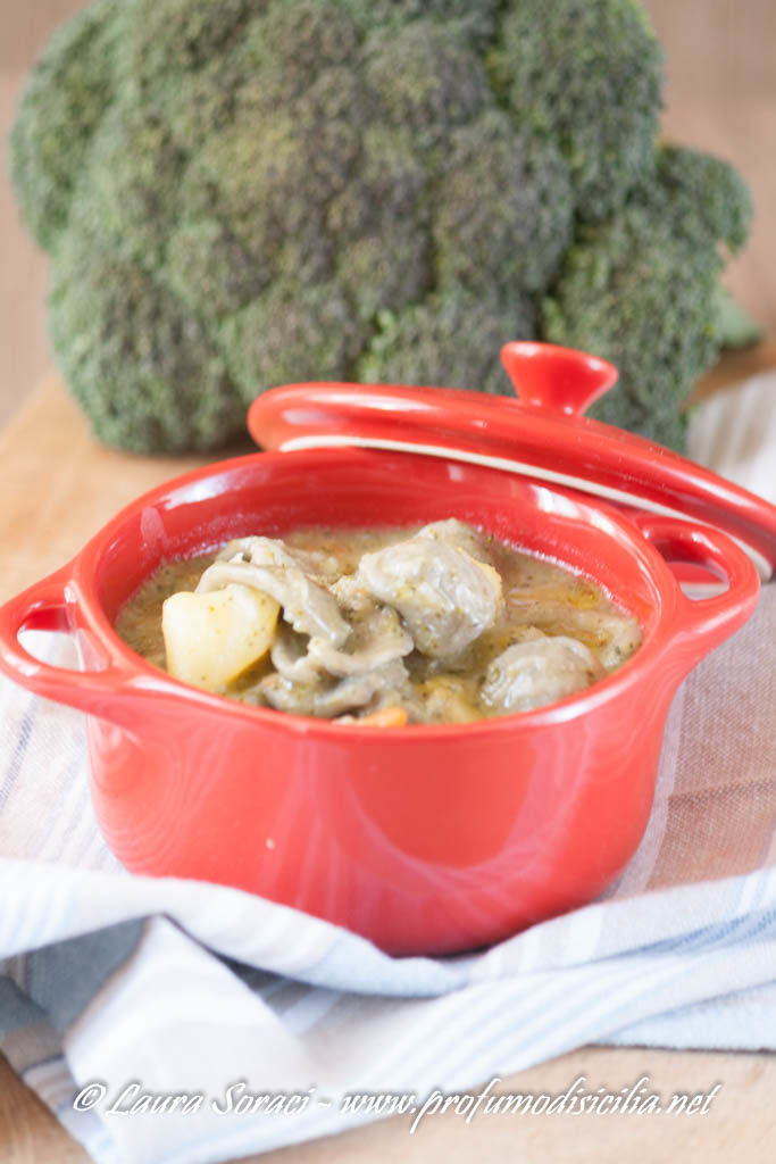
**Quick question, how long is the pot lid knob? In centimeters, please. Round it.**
2 centimeters

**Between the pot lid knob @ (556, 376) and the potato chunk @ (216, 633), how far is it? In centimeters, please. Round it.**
9 centimeters

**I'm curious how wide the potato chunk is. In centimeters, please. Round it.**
2 centimeters

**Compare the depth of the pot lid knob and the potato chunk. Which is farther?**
The pot lid knob

